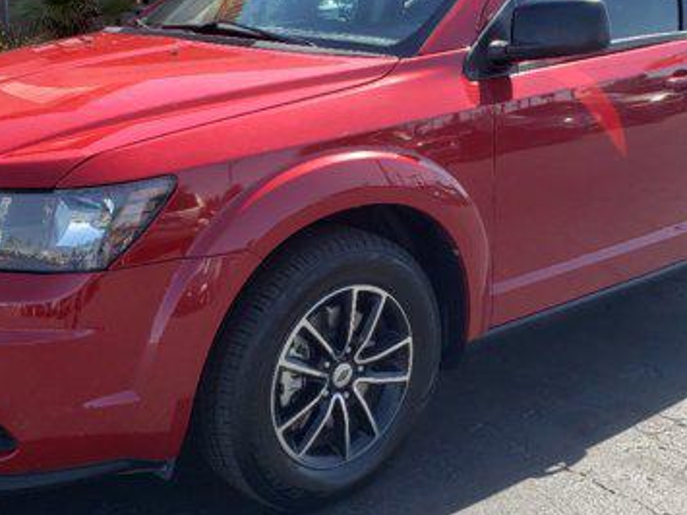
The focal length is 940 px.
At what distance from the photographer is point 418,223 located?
298 cm

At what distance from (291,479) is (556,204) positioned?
51.9 inches

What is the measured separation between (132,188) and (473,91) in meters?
1.20

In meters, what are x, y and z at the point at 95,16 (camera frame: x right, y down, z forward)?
(-3.19, -3.10, 11.96)

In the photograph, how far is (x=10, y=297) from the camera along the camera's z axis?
2243 millimetres

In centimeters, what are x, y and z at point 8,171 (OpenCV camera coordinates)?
(-81, -21, 227)

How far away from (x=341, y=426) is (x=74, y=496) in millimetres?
860

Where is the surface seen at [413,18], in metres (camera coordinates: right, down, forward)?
(0.23, -0.80, 3.08)

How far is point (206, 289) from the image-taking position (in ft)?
7.89

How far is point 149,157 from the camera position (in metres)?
2.33

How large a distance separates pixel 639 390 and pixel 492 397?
23.6 inches

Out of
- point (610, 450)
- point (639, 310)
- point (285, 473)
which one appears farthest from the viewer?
point (639, 310)

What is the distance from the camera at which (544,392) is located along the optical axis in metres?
3.74

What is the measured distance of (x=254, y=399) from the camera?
2.59 metres

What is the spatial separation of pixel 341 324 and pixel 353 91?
0.70m

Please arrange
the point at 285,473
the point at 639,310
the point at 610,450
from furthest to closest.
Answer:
the point at 639,310, the point at 610,450, the point at 285,473

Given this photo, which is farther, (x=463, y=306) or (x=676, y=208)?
(x=676, y=208)

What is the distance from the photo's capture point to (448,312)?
10.4 ft

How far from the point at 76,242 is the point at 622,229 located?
213cm

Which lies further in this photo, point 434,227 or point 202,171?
point 434,227

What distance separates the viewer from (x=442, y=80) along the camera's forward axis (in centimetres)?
292

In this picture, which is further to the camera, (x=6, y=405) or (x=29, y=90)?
(x=29, y=90)

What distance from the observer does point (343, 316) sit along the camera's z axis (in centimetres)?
283
